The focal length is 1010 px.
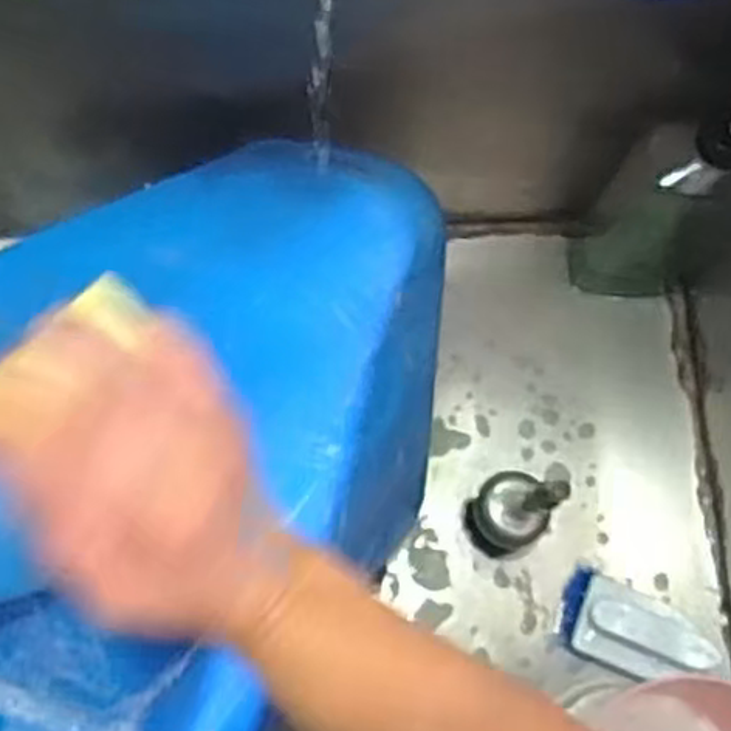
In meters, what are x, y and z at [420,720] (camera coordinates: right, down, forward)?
(0.019, 0.131, 0.384)

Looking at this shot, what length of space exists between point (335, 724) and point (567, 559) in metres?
0.47

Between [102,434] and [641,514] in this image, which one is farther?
[641,514]

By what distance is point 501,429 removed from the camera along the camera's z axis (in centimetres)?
84.8

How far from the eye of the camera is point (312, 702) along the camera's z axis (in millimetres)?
385

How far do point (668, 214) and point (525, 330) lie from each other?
158mm

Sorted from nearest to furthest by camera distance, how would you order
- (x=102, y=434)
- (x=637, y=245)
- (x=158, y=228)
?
(x=102, y=434)
(x=158, y=228)
(x=637, y=245)

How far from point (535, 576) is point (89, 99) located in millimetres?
550

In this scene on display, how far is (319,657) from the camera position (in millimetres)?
388

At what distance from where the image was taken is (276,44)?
798mm

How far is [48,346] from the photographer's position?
14.05 inches

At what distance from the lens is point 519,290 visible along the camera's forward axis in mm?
873

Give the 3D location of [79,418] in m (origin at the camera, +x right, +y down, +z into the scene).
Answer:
(-0.101, 0.019, 0.348)

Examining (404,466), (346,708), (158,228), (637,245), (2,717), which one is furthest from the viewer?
(637,245)

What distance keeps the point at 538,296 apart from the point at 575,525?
0.19 m

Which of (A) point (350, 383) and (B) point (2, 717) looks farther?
(A) point (350, 383)

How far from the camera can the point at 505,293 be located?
87.0 centimetres

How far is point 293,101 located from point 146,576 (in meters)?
0.55

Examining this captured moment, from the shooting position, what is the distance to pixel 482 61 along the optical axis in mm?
813

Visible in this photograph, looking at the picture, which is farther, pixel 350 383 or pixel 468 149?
pixel 468 149

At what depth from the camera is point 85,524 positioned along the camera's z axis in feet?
1.15

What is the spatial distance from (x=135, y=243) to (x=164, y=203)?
5.4 centimetres

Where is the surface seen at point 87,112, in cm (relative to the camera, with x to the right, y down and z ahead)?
(-24.7, -22.5, 86.3)
